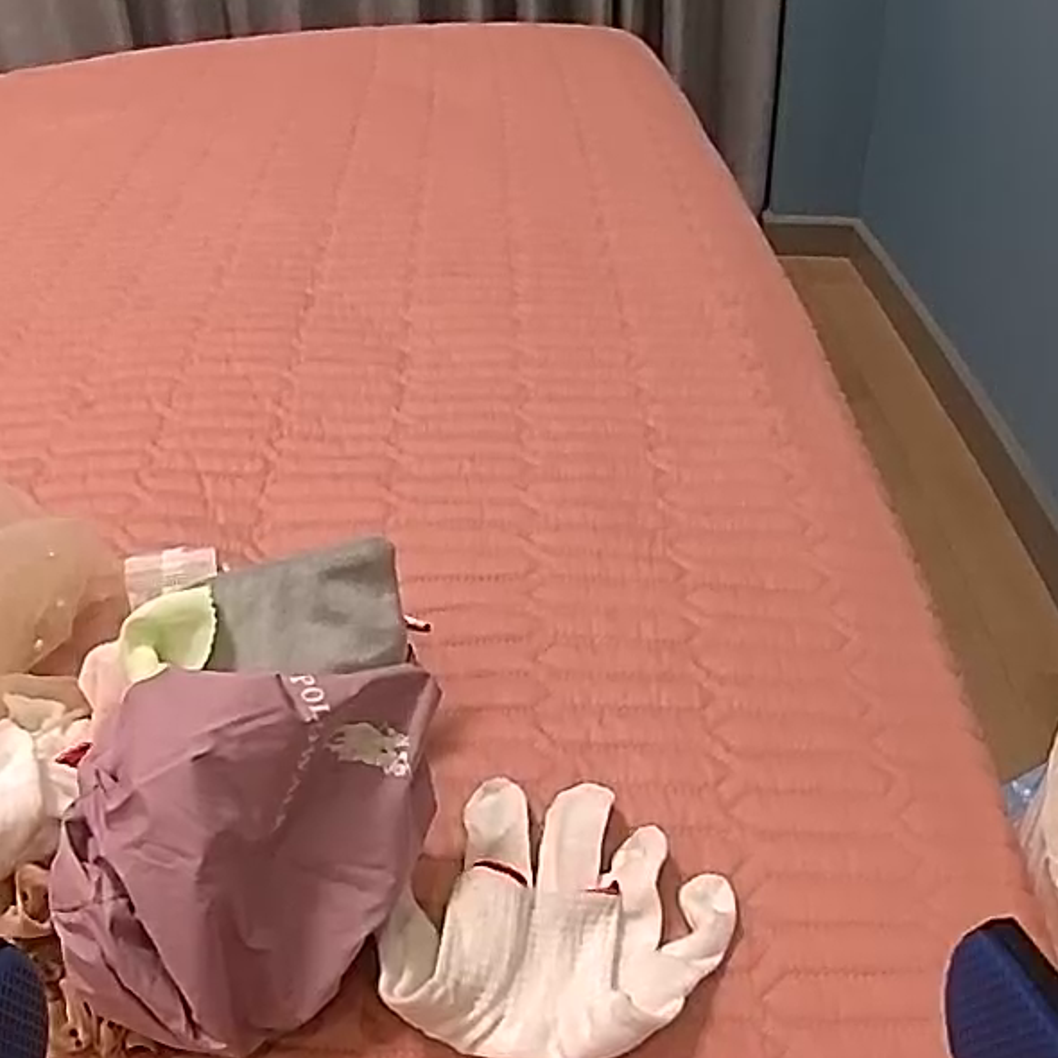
Input: which direction does the trash need to be dragged to reach the glove, right or left?
Output: right
Input: Given a 200 mm finger opening, is the glove narrow enough?
Output: yes
Input: Direction in the image for moving the glove to the trash? Answer up or down.
Output: up
